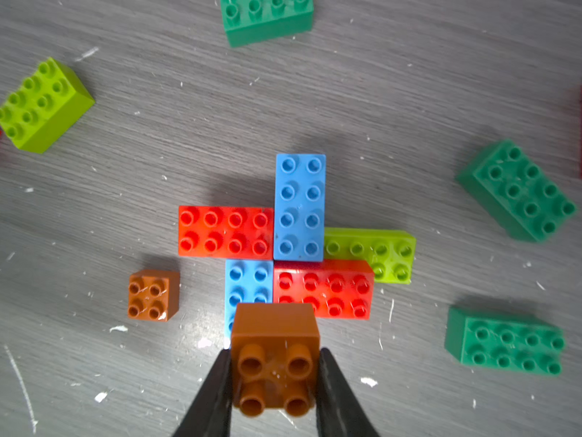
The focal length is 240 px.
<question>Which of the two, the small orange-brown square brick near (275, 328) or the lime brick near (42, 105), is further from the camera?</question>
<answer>the lime brick</answer>
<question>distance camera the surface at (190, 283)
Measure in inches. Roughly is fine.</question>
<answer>8 inches</answer>
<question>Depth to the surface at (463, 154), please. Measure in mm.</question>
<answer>187 millimeters</answer>
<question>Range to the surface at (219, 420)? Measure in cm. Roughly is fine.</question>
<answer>7 centimeters</answer>
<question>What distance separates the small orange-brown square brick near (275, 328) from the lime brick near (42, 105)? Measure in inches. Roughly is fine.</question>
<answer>9 inches</answer>
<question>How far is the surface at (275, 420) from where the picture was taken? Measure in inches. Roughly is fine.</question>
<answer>8 inches</answer>
